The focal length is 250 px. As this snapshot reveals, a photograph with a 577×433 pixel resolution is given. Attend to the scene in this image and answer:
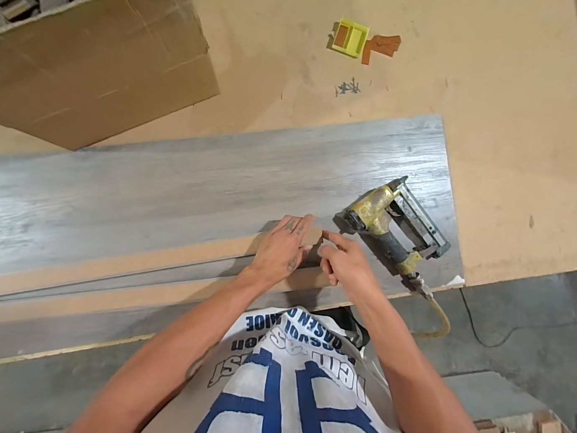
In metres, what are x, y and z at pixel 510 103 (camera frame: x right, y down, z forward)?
(0.528, -0.269, 0.601)

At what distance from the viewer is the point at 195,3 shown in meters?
0.513

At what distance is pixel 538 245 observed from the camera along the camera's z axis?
578 mm

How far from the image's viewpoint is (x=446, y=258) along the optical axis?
54.8 centimetres

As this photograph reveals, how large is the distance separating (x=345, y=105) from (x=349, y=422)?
53.7 cm

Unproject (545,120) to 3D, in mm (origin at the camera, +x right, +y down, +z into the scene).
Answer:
(610, -229, 601)

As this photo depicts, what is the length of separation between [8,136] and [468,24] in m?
0.982

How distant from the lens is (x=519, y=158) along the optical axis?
0.594m

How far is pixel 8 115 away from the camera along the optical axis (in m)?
0.343

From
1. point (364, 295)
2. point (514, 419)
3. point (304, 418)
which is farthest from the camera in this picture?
point (514, 419)

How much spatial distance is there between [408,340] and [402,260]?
0.619ft

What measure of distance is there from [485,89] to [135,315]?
894mm

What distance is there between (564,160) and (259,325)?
788 mm

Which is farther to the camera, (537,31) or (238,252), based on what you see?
(537,31)

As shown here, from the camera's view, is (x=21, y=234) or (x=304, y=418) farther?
(x=21, y=234)

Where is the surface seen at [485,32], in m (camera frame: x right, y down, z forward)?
(0.450, -0.420, 0.577)

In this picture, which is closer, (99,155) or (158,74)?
(158,74)

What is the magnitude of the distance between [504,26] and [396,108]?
33.2cm

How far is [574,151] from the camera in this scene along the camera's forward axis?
602mm

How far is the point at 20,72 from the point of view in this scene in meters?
0.304

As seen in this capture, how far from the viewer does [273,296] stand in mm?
506

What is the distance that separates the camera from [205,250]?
496 millimetres

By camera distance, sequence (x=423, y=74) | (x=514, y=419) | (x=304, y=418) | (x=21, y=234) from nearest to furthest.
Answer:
1. (x=304, y=418)
2. (x=21, y=234)
3. (x=423, y=74)
4. (x=514, y=419)
